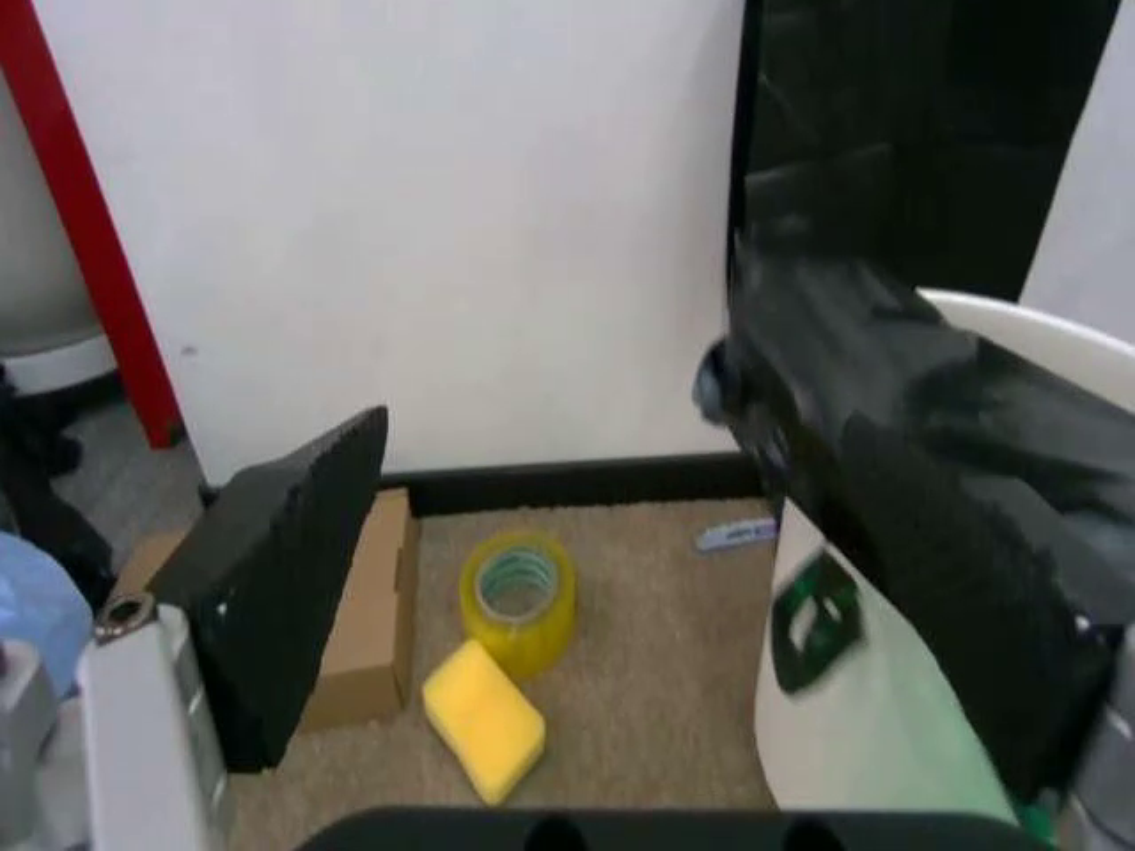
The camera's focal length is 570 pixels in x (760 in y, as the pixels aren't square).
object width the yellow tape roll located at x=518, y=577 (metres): 0.117
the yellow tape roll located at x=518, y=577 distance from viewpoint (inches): 25.1
